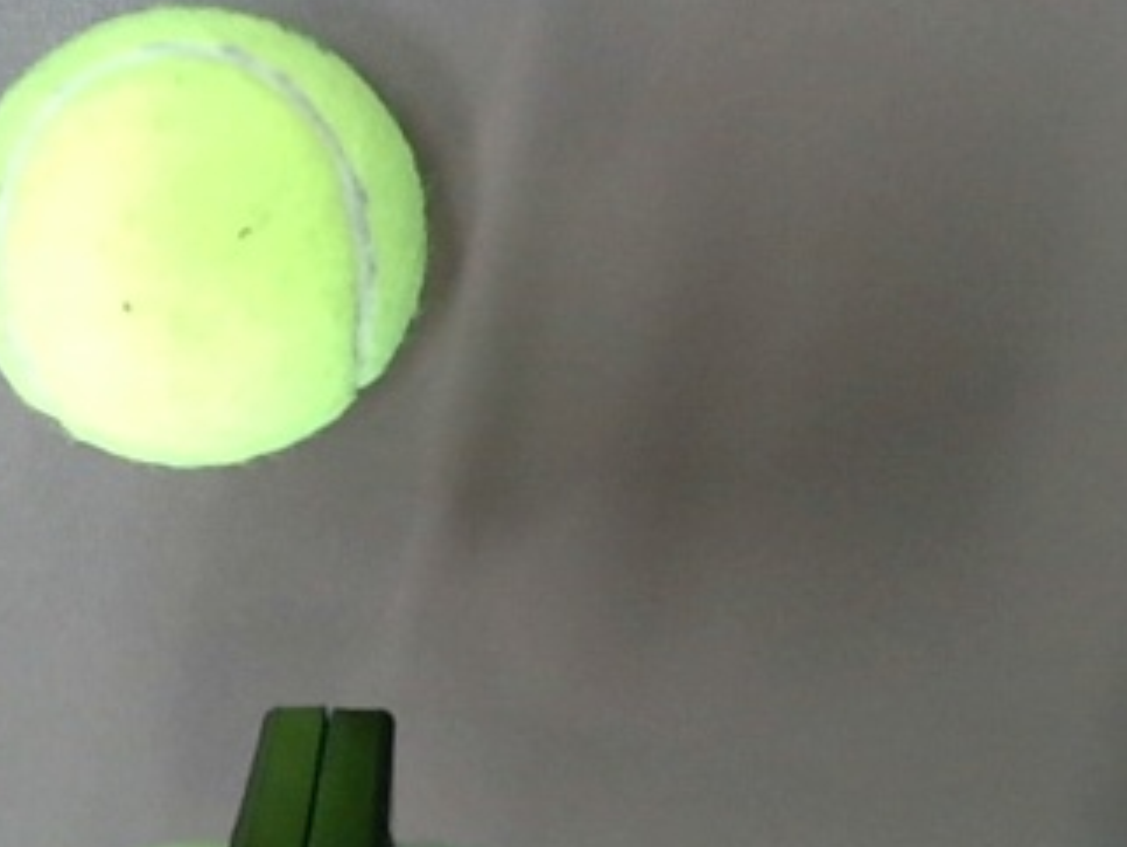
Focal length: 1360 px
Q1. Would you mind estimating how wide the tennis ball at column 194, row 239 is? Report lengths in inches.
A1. approx. 2.5 inches

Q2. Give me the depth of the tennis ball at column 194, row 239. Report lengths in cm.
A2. approx. 17.5 centimetres

